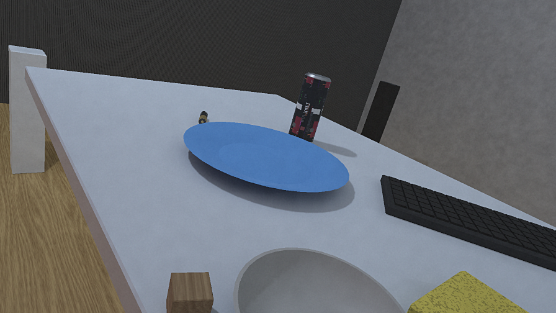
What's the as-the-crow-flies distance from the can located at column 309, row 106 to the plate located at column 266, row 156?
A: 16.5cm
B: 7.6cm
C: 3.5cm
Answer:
A
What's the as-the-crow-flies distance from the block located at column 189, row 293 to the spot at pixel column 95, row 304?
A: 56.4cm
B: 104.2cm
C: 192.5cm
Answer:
B
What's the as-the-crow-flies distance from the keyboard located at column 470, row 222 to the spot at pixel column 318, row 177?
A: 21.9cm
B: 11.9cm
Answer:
A
